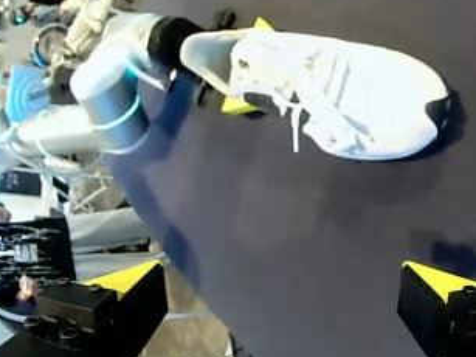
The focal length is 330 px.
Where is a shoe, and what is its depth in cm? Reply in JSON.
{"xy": [374, 104], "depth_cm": 24.9}
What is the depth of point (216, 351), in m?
1.681
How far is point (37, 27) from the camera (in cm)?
251.7
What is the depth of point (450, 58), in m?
0.264
